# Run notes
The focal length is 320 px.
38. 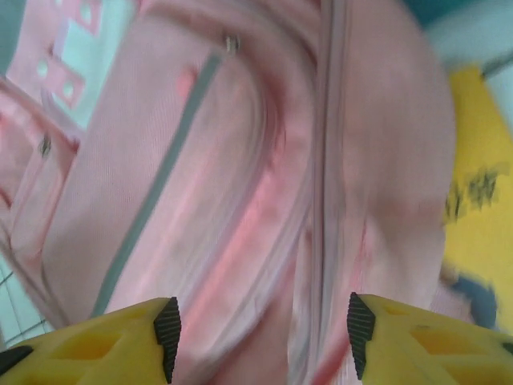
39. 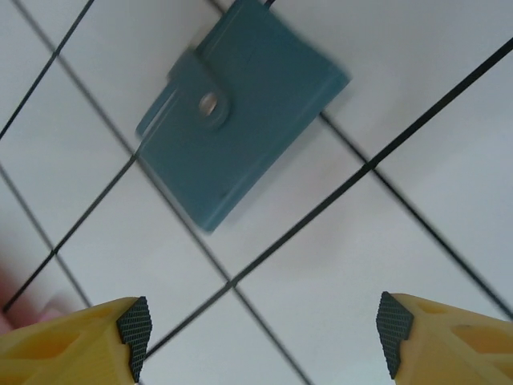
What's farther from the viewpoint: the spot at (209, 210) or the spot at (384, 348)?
spot at (209, 210)
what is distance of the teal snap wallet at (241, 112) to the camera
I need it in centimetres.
15.7
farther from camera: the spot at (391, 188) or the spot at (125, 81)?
spot at (125, 81)
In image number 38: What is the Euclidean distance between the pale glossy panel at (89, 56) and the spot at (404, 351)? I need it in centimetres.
26.9
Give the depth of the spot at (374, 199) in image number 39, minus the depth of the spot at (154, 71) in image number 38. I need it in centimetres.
-3.6
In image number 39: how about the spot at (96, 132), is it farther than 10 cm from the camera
Yep.
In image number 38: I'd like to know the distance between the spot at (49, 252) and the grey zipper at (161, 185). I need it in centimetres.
13.6
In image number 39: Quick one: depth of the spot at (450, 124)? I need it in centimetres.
14.4
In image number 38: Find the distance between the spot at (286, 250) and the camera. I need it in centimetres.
15.8
